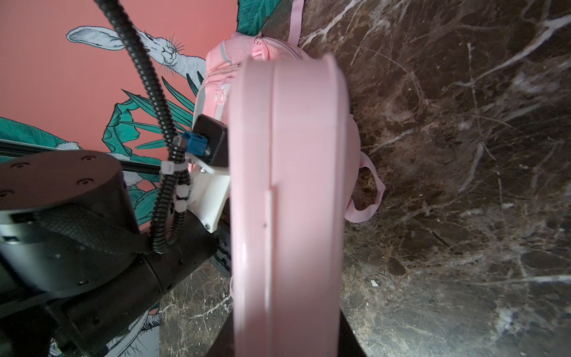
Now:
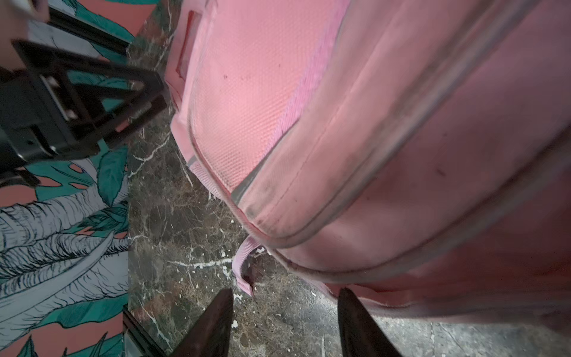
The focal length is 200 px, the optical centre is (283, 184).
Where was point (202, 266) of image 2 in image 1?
[212, 311]
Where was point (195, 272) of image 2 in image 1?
[208, 318]
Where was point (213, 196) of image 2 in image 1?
hidden
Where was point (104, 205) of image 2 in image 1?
hidden
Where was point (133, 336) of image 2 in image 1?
out of view
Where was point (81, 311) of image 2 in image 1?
out of view
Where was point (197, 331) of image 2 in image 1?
on the gripper
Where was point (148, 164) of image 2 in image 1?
hidden
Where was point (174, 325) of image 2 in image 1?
out of view
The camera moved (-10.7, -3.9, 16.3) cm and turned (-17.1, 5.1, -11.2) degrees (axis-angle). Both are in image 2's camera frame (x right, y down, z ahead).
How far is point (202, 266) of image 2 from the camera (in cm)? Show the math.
Same point in image 1: (212, 311)
Lens distortion: small, but non-square pixels can throw off triangulation
Depth by eye ≈ 32.6 cm
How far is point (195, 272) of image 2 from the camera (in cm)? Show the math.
Same point in image 1: (208, 318)
Lens distortion: small, but non-square pixels can throw off triangulation
Depth by eye ≈ 33.9 cm
